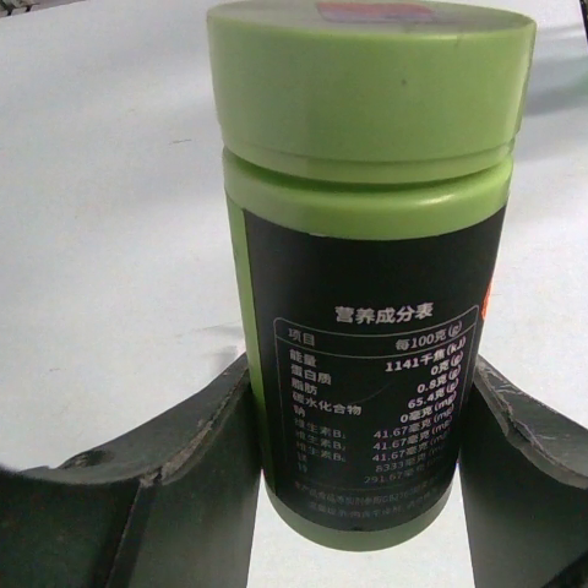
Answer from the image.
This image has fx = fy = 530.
gripper aperture needed for the black label at (370, 306)?
A) 1.6 in
B) 3.1 in
Answer: A
How far is the black label at (370, 306) from where the picture was taken?
A) 5.7 in
B) 3.2 in
Answer: B
Estimate depth: the green bottle at (370, 88).
A) 2.5 in
B) 1.7 in
Answer: A
